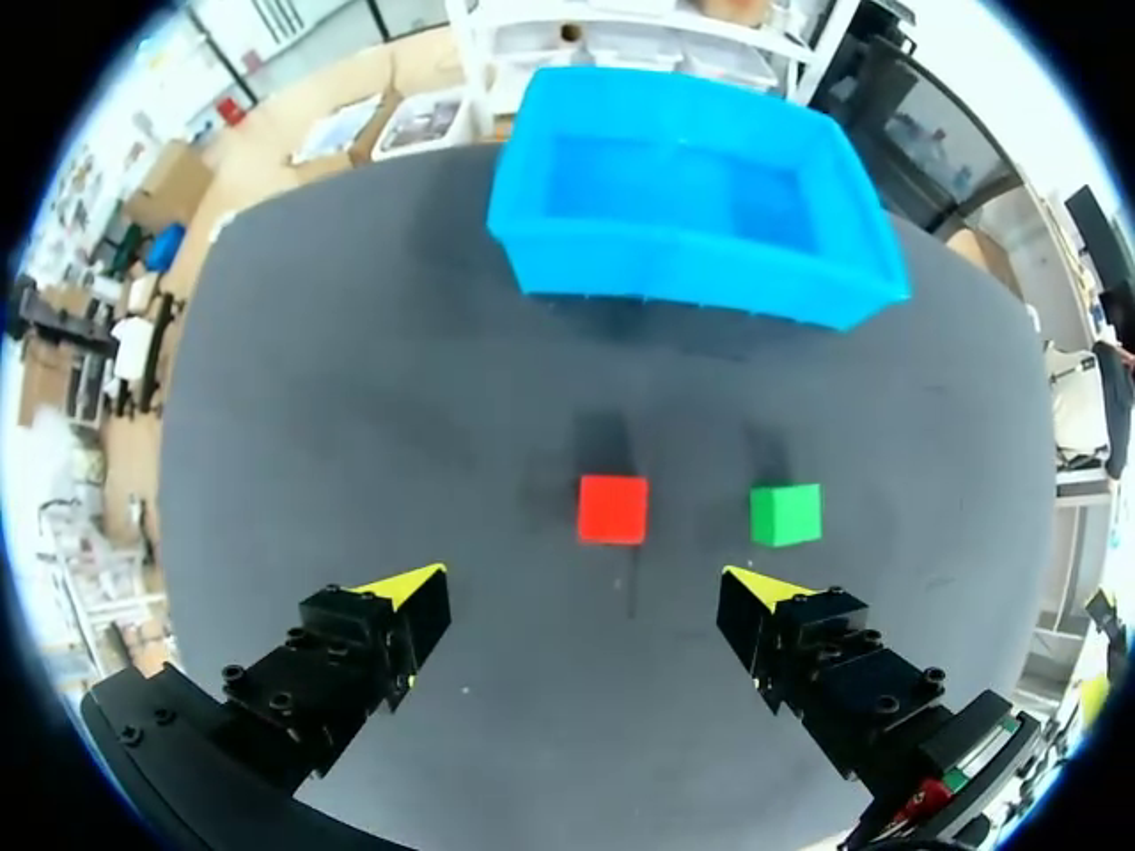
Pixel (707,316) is 0 mm above the tabletop.
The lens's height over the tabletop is 199 mm.
